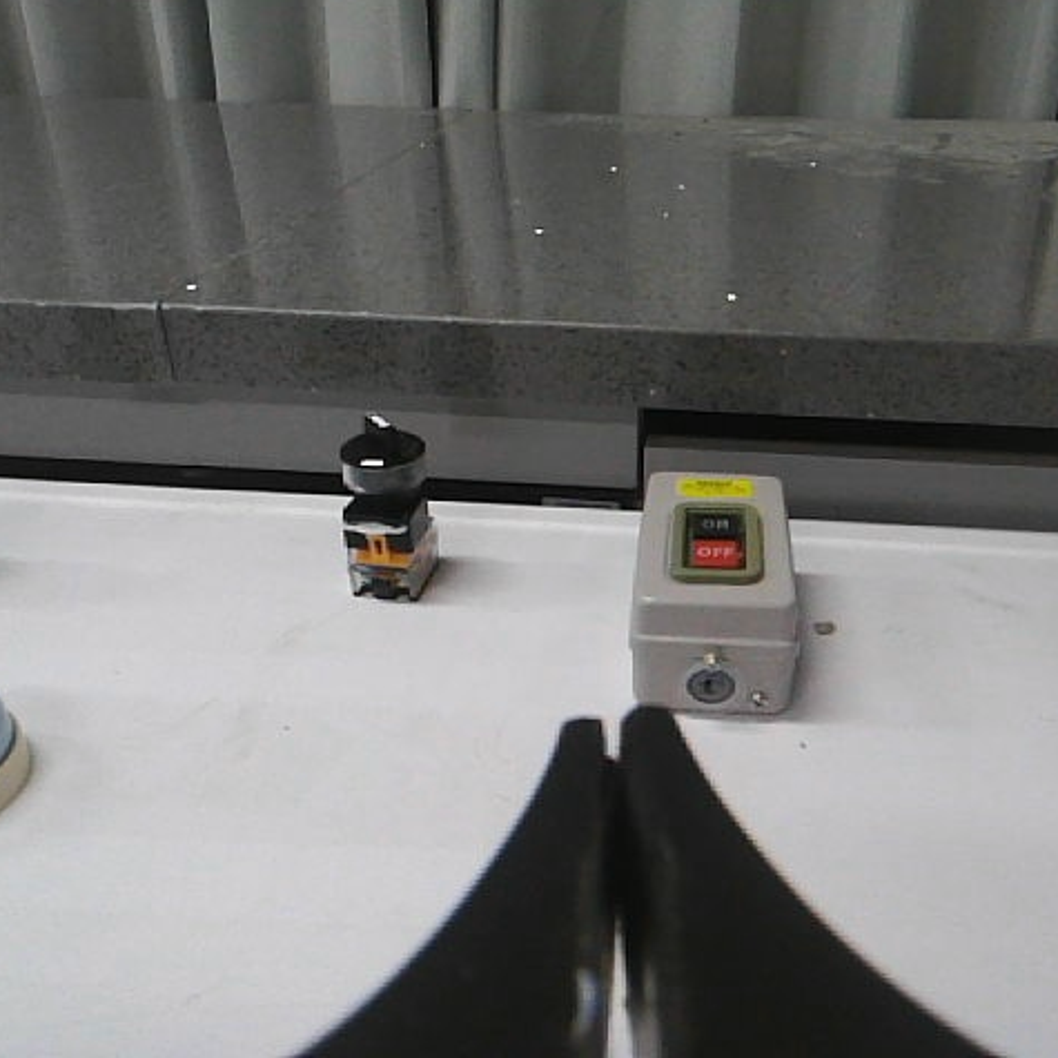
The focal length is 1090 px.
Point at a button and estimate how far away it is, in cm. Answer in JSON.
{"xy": [711, 551], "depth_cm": 40.2}
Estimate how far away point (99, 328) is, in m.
0.512
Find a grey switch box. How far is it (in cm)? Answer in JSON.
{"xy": [716, 595], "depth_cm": 38.1}
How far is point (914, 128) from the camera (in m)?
0.977
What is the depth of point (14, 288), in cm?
52.6
